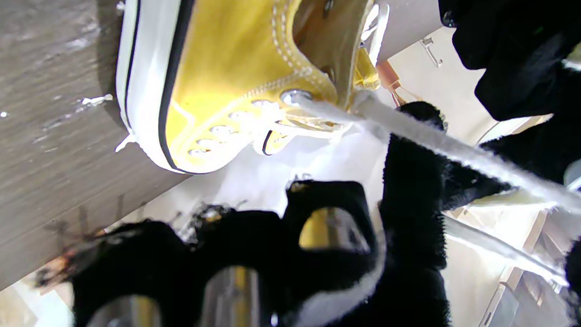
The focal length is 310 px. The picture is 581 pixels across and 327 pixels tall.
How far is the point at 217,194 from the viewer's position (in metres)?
0.482

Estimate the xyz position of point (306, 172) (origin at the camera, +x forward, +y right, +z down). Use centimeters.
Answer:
(55.4, 2.8, 1.6)

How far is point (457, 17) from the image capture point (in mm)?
139

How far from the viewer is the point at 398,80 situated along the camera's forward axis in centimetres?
67.2

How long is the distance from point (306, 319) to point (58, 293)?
0.431 metres

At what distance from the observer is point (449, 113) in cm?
71.6

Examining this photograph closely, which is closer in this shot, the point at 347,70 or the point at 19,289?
the point at 347,70

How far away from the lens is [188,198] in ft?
1.519

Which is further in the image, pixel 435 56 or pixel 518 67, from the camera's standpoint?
pixel 435 56

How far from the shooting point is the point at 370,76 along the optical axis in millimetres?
229

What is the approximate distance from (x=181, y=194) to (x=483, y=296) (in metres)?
0.608

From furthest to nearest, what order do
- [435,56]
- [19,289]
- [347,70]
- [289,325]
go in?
[435,56] > [19,289] > [347,70] > [289,325]

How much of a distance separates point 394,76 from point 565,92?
57.3 centimetres

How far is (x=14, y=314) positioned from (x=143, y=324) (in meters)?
0.420

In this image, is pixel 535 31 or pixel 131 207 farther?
pixel 131 207

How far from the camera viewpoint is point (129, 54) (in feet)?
0.422

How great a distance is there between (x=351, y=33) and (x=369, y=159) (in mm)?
519

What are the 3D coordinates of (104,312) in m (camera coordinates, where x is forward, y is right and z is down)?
(0.070, -0.043, 0.034)

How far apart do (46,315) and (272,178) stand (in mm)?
348

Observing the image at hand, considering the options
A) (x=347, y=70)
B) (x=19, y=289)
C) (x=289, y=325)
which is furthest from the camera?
(x=19, y=289)

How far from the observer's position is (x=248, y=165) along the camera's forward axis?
1.680 ft

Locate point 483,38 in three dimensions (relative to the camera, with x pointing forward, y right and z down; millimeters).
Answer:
(128, 78, -50)

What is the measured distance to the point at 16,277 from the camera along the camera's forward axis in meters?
0.328
